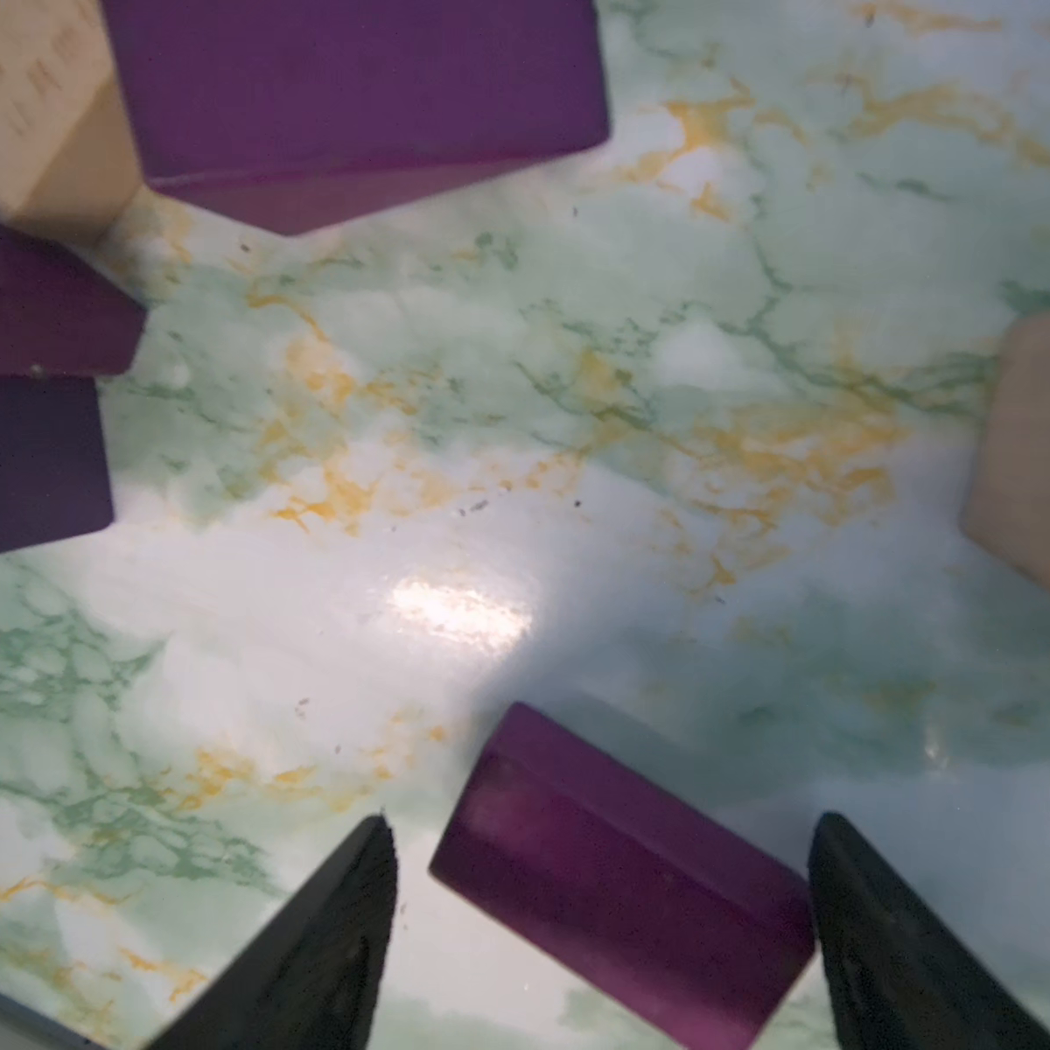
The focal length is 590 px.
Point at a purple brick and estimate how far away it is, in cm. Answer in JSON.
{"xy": [591, 862], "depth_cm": 9.3}
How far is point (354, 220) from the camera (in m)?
0.099
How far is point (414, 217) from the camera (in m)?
0.099
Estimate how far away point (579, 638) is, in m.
0.106
